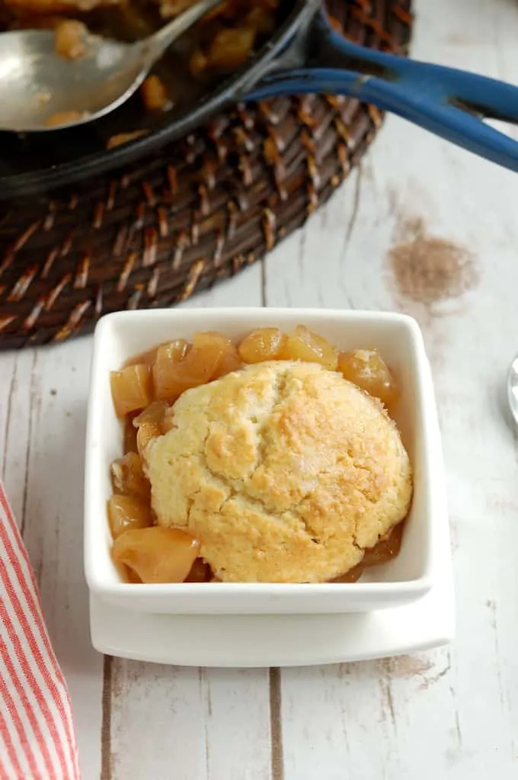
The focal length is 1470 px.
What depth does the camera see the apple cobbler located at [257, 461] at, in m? 0.484
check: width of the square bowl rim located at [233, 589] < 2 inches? nope
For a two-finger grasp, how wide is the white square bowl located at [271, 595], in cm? 11.9
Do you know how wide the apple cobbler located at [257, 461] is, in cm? 9.8
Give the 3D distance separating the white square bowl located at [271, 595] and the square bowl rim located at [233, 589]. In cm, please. 1.2
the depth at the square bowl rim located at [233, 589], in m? 0.454
